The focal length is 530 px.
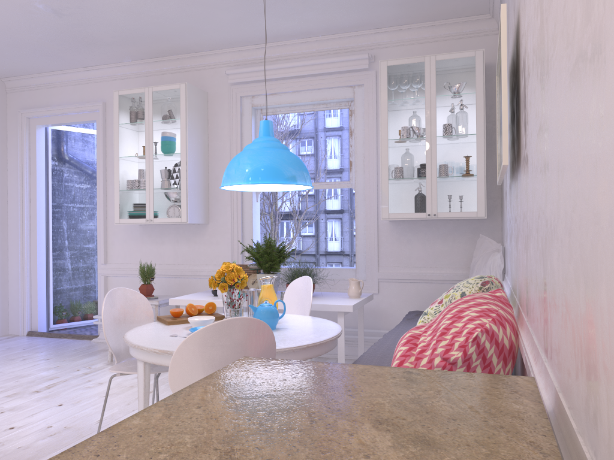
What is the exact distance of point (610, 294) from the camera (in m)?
0.61

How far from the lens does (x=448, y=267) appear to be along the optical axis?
456cm

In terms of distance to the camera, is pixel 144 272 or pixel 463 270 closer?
pixel 463 270

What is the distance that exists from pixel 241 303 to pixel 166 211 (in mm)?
2231

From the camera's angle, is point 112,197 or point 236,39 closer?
point 236,39

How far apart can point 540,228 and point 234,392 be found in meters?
0.88

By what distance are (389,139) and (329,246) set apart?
4.18 metres

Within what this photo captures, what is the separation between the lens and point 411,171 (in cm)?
427

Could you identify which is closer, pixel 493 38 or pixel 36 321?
pixel 493 38

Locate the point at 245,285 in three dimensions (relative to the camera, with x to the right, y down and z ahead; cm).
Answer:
(-36, 32, 309)

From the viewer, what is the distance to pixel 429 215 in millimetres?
4201

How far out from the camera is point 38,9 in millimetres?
4221

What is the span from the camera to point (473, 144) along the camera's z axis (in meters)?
4.12

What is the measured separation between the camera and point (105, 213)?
567 centimetres

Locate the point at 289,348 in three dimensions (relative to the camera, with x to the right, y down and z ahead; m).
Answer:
(-0.08, 0.53, 2.37)

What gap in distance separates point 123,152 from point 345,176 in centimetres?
215

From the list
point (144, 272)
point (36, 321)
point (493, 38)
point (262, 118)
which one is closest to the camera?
point (493, 38)

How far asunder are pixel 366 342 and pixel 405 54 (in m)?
2.58

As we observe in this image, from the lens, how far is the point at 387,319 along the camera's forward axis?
186 inches

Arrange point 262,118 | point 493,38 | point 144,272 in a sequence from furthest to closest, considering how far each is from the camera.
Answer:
point 262,118
point 144,272
point 493,38

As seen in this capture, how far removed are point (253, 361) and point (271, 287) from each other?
1758 millimetres

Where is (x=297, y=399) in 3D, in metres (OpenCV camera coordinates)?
(-0.02, 0.31, 0.96)

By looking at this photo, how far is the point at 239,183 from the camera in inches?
117
